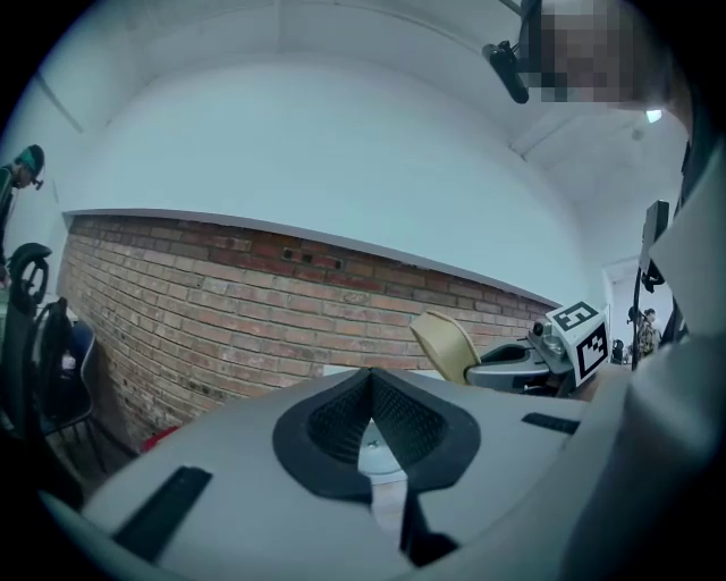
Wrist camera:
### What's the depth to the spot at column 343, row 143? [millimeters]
590mm, roughly.

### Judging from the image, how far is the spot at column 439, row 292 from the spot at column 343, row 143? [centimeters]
My estimate is 77.9cm.

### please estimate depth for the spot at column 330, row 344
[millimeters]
611mm, roughly.

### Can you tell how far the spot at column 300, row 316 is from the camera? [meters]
About 0.600m.

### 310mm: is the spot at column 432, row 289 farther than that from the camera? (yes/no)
Yes

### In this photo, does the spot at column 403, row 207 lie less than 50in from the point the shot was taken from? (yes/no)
Yes

